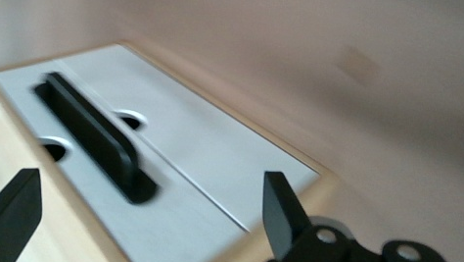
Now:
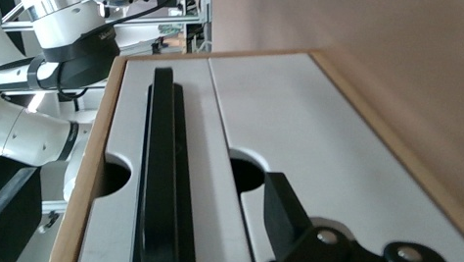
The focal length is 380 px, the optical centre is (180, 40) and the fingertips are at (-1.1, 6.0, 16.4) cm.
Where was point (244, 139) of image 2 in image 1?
[119, 104]
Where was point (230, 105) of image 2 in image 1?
[98, 87]
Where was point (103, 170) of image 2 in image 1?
[45, 149]
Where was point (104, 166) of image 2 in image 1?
[43, 146]
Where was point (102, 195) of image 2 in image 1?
[57, 161]
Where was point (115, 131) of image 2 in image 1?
[33, 123]
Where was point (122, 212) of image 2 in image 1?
[82, 163]
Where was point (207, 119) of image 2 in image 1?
[92, 98]
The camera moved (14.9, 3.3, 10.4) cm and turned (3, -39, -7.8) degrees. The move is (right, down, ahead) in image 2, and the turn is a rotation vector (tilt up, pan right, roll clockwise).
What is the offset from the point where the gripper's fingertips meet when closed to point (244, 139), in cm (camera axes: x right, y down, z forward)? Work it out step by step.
Match in image 1: (119, 104)
Lens distortion: small
With the camera's turn undone = (119, 104) rotated by (-3, 39, 7.8) degrees = (386, 145)
Parallax in x = 386 − 244 = 142 px
Pixels from centre = 386 − 180 = 206 px
Depth = (focal length × move right − pixels from centre × move ahead) / parallax = (380 × 14.9 − 206 × 10.4) / 142 = (5662 − 2142.4) / 142 = 3519.6 / 142 = 24.8 cm
Right of the camera = (x − centre x) × depth / focal length = (244 − 180) × 24.8 / 380 = 4.2 cm
Down from the camera = (y − centre y) × depth / focal length = (139 − 40) × 24.8 / 380 = 6.5 cm
Offset = (right, down, depth) − fingertips = (4.2, 6.5, 24.8) − (-1.1, 6.0, 16.4) = (5.3, 0.5, 8.4) cm
Between the fingers? no
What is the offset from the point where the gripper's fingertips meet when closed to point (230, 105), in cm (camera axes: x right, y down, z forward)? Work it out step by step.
Match in image 1: (98, 87)
Lens distortion: small
With the camera's turn undone = (98, 87) rotated by (-3, 39, 7.8) degrees = (363, 120)
Parallax in x = 363 − 230 = 133 px
Pixels from centre = 363 − 180 = 183 px
Depth = (focal length × move right − pixels from centre × move ahead) / parallax = (380 × 14.9 − 183 × 10.4) / 133 = (5662 − 1903.2) / 133 = 3758.8 / 133 = 28.3 cm
Right of the camera = (x − centre x) × depth / focal length = (230 − 180) × 28.3 / 380 = 3.7 cm
Down from the camera = (y − centre y) × depth / focal length = (105 − 40) × 28.3 / 380 = 4.8 cm
Offset = (right, down, depth) − fingertips = (3.7, 4.8, 28.3) − (-1.1, 6.0, 16.4) = (4.8, -1.2, 11.9) cm
Between the fingers? no
